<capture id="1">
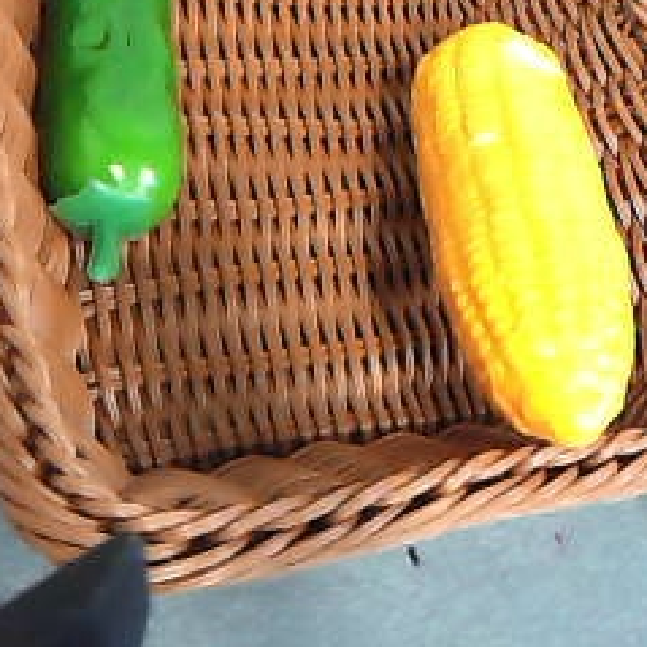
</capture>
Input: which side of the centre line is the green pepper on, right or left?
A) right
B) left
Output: B
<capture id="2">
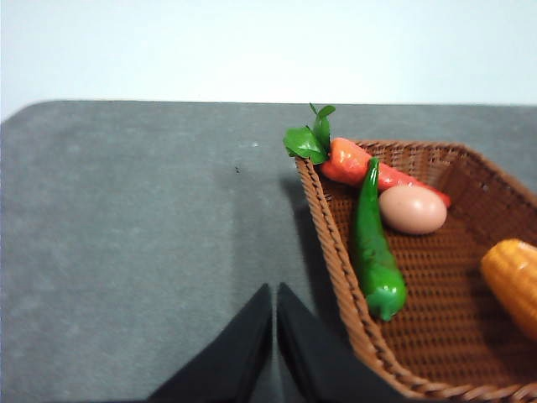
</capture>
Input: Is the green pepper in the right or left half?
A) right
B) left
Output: A
